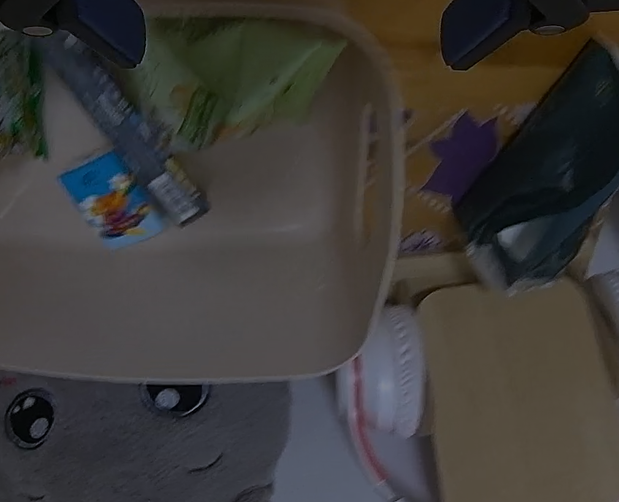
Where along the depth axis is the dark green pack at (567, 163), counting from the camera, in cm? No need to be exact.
30 cm
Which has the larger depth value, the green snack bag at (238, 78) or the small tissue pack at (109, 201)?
The small tissue pack
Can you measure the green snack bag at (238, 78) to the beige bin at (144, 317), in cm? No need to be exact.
18 cm
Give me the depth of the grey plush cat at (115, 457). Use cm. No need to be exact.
31 cm
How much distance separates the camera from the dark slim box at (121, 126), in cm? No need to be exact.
30 cm
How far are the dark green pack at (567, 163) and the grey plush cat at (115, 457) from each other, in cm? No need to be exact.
33 cm
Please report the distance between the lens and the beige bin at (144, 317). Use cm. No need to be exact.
33 cm
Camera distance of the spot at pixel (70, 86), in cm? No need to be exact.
28 cm
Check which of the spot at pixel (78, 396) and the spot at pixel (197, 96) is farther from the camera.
The spot at pixel (78, 396)
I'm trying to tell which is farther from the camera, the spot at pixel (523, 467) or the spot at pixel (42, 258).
The spot at pixel (42, 258)
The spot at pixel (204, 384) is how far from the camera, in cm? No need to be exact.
34 cm
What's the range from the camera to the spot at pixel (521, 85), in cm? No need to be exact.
32 cm
